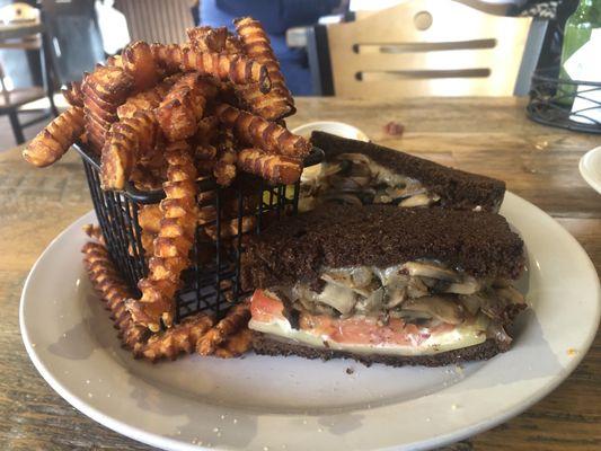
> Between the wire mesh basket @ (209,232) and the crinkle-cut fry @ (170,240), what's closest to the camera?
The crinkle-cut fry
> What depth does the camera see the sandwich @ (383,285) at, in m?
0.372 m
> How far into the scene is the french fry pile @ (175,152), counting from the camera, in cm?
33.3 cm
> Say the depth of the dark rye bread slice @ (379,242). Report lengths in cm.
36.6 cm
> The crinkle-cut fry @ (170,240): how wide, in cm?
1.4 cm
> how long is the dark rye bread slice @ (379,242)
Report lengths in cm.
12.7 cm
